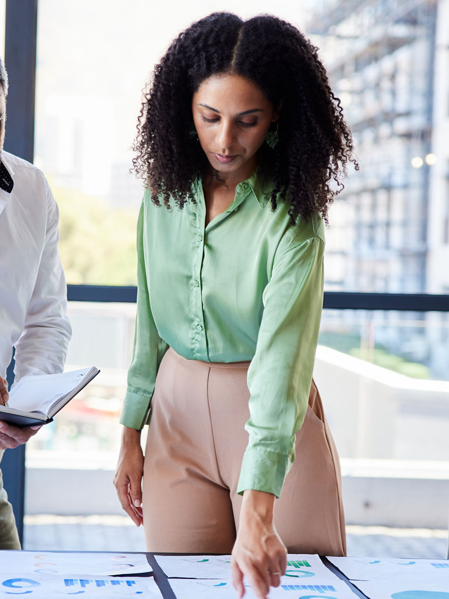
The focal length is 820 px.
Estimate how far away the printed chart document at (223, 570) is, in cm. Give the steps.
Opposite edges: (161, 568), (326, 567)
Physical size ≈ 29.8 cm
Size in the image = √((326 - 161)² + (568 - 567)²) = 165 px
Distance = focal length · physical size / size in the image = 820 · 29.8 / 165 = 148.1 cm
